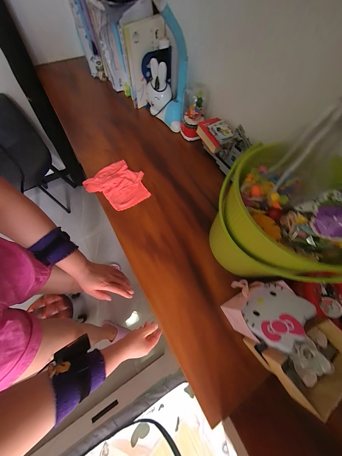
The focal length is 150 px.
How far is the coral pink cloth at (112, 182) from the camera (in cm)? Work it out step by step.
Endpoints: (82, 183), (150, 195)
Physical size ≈ 25.7 cm
Apparent size = √((150 − 82)² + (195 − 183)²) = 69 px
Depth = focal length × physical size / apparent size = 150 × 25.7 / 69 = 55.9 cm
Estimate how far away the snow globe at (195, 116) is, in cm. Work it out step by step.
Endpoints: (198, 83), (189, 141)
Physical size ≈ 23.9 cm
Apparent size = √((198 − 189)² + (141 − 83)²) = 59 px
Depth = focal length × physical size / apparent size = 150 × 23.9 / 59 = 60.8 cm
